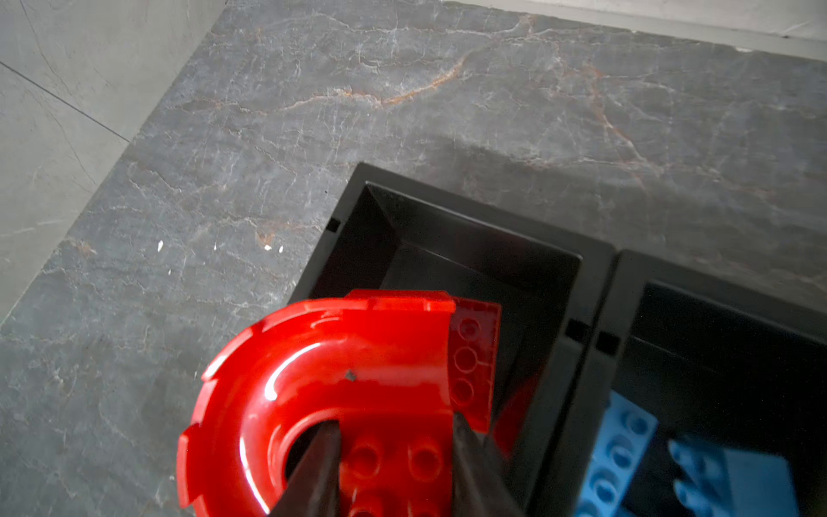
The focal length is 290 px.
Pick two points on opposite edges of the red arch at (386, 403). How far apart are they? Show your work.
Actual span: about 12.3 cm
Endpoints: (196, 403), (491, 403)
Span in pixels = 491 - 196 = 295 px
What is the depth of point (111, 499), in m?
0.23
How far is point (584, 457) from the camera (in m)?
0.09
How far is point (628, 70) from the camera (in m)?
0.21
